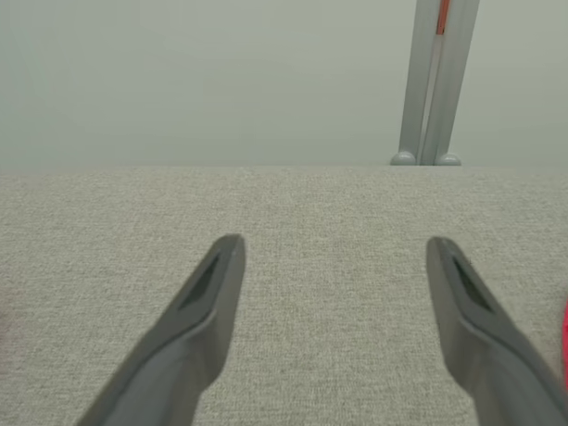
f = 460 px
1. How far from the camera would you say the upright grey metal post located at (437, 47) is?
23.8 inches, roughly.
2. How far from the camera would you say the pale wall located at (99, 30) is?
24.0 inches, roughly.
3. How far from the camera would you say the point at (8, 143) is?
27.6 inches, roughly.
4. How far from the camera would you say the point at (30, 31) is?
24.2 inches, roughly.
5. How far from the camera would you say the point at (168, 232) is?
11.7 inches, roughly.
6. How far from the camera would you say the point at (192, 99) is?
25.8 inches, roughly.
7. What depth does the camera see the point at (282, 284) at?
Depth: 9.8 inches.
8. From the viewpoint of this shot, is the point at (458, 282) under 1.4 inches away? (Y/N)
N
